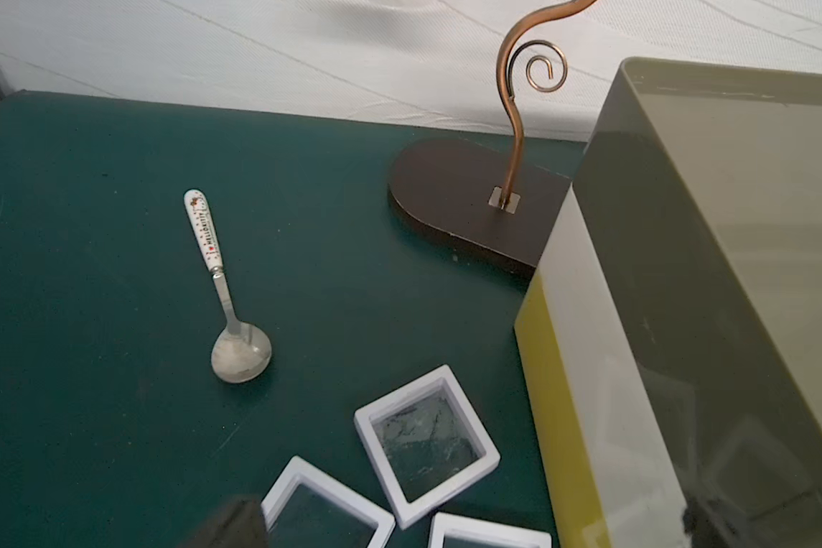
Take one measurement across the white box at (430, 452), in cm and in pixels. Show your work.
Actual span: about 7.0 cm
Endpoints: (397, 389), (453, 496)
Span in pixels = sqrt((453 - 397)^2 + (496 - 389)^2) = 121 px
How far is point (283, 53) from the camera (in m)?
0.460
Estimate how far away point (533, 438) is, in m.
0.328
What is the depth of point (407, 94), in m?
0.499
